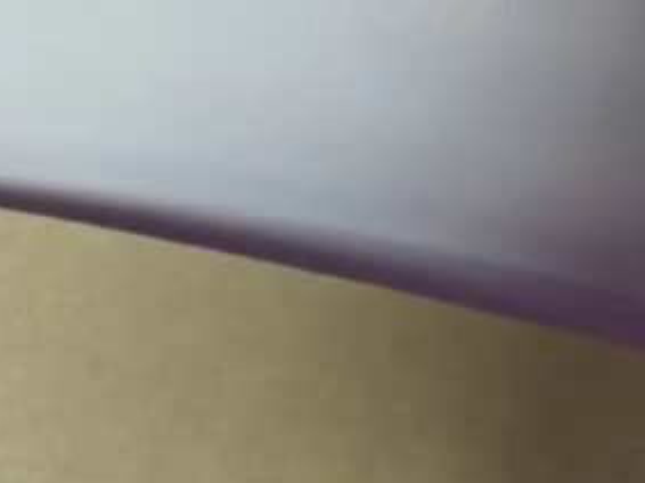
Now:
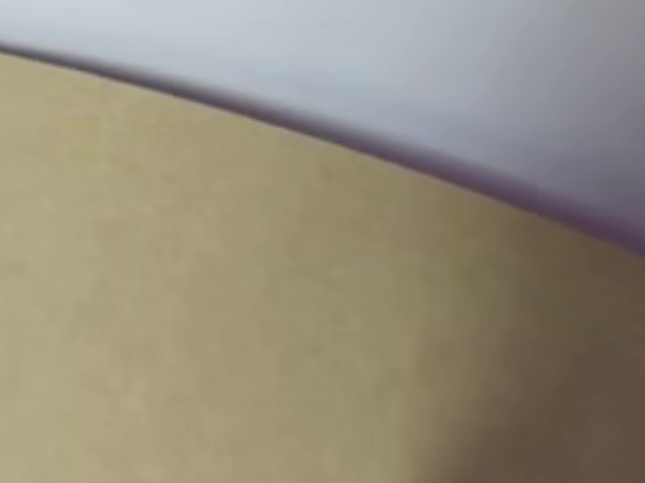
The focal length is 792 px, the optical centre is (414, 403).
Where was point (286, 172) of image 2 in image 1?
[345, 346]
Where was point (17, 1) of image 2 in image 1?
out of view
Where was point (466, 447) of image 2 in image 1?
out of view
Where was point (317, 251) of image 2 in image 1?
[409, 479]
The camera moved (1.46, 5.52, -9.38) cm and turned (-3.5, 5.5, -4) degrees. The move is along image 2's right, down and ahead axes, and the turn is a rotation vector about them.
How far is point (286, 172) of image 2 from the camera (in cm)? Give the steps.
In image 1: (345, 346)
Lens distortion: too large to triangulate
Depth by eye ~ 25.8 cm
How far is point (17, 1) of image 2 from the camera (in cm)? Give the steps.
In image 1: out of view, so can't triangulate
Depth by eye ~ 21.4 cm
